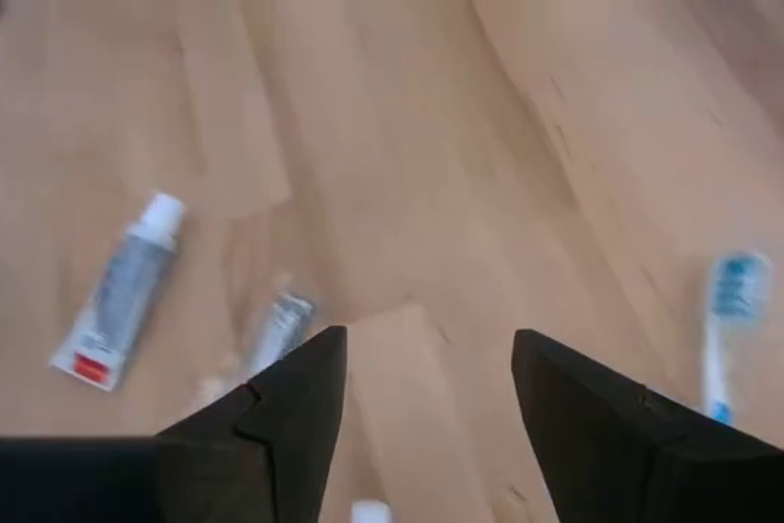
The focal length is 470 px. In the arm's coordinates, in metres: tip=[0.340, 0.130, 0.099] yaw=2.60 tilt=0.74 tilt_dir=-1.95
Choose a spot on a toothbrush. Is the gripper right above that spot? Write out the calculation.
Toothbrush: at (736, 292)
Going straight down, the gripper lands at: (455, 395)
Error right in the picture ≈ 0.120 m
Error up in the picture ≈ 0.039 m
Picture right, in the arm's axes = (cos(yaw), sin(yaw)) = (cos(2.60), sin(2.60)) = (-0.857, 0.516)
Picture up, in the arm's axes = (-sin(yaw), cos(yaw)) = (-0.516, -0.857)
Move = error right × picture right + error up × picture up = 0.120 × (-0.857, 0.516) + 0.039 × (-0.516, -0.857) = (-0.123, 0.028) m
Goal = tip + move = (0.340, 0.130) + (-0.123, 0.028) = (0.217, 0.158) m
Distance to move = √((-0.123)² + 0.028²) = 0.126 m
Lined up (within 0.02 m)? 0.126 ≥ 0.02, so no
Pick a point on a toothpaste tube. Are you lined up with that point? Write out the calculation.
Toothpaste tube: at (90, 356)
Going straight down, the gripper lands at: (455, 395)
Error right in the picture ≈ -0.178 m
Error up in the picture ≈ 0.018 m
Picture right, in the arm's axes = (cos(yaw), sin(yaw)) = (cos(2.60), sin(2.60)) = (-0.857, 0.516)
Picture up, in the arm's axes = (-sin(yaw), cos(yaw)) = (-0.516, -0.857)
Move = error right × picture right + error up × picture up = -0.178 × (-0.857, 0.516) + 0.018 × (-0.516, -0.857) = (0.143, -0.107) m
Goal = tip + move = (0.340, 0.130) + (0.143, -0.107) = (0.483, 0.023) m
Distance to move = √(0.143² + (-0.107)²) = 0.179 m
Lined up (within 0.02 m)? 0.179 ≥ 0.02, so no
